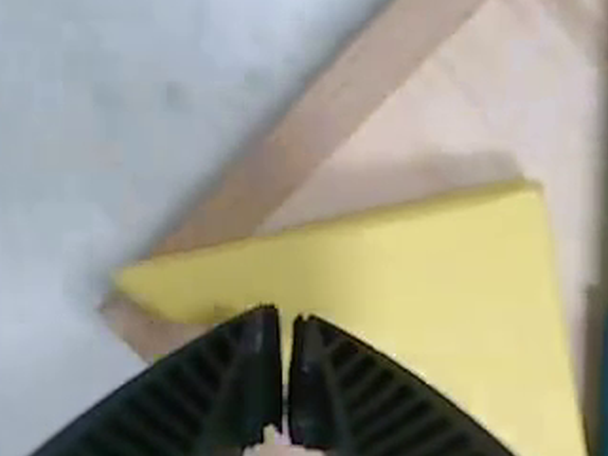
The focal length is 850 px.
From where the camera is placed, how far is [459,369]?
0.142 m

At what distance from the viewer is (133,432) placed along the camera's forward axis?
0.099m

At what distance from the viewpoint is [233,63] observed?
13.5cm

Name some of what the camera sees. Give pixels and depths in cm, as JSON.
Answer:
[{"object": "yellow triangle", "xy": [419, 279], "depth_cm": 13.9}]

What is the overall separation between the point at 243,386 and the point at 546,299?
2.15 inches

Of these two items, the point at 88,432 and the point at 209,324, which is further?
the point at 209,324

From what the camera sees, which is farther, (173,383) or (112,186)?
(112,186)

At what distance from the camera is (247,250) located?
0.459 feet

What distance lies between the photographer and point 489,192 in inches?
5.39

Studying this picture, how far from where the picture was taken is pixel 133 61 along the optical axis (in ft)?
0.446

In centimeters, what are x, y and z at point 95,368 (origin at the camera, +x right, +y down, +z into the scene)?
(-3.6, 2.4, 14.8)

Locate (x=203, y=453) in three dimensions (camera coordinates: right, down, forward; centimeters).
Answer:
(-1.1, 2.6, 9.8)

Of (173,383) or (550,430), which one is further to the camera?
(550,430)

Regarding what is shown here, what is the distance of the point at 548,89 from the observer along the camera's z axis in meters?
0.135

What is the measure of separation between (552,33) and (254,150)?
50mm

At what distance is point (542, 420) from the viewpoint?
0.143 metres

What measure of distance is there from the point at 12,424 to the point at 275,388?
0.054 m
